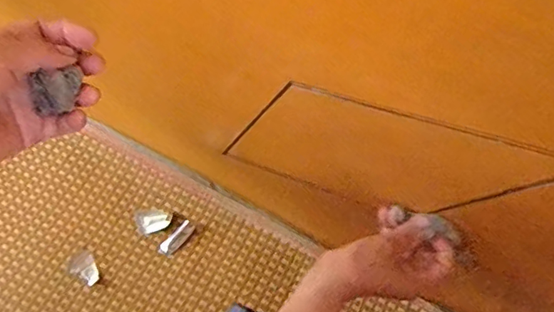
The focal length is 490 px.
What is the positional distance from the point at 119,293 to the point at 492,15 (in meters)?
0.575

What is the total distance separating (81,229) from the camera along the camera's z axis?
0.696 m

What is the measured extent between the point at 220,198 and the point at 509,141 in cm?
45.2

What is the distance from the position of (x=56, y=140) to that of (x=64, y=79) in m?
0.454

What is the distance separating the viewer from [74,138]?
2.453 ft

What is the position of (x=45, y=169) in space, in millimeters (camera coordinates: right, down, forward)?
(-338, 20, 735)

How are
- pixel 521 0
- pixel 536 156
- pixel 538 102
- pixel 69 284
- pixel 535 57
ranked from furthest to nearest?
pixel 69 284
pixel 536 156
pixel 538 102
pixel 535 57
pixel 521 0

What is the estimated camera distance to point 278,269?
684mm

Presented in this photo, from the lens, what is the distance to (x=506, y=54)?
28.4 cm

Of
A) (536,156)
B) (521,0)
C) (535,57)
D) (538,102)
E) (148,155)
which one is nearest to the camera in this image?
(521,0)

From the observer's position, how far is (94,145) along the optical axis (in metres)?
0.743

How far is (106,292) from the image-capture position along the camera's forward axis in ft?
2.172

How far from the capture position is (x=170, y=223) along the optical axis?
69.9 centimetres

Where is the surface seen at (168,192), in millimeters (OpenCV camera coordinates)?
(-156, 53, 720)

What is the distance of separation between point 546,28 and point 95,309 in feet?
1.998

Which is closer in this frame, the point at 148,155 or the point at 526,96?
the point at 526,96

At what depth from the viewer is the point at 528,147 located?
1.107 ft

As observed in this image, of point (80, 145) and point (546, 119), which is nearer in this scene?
point (546, 119)

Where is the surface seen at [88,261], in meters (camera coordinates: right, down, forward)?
(-0.255, 0.144, 0.676)

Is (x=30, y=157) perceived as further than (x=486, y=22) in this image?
Yes

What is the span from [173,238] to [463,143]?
44.7 centimetres

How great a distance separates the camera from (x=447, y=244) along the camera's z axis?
1.510 feet

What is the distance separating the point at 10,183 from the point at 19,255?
111 mm
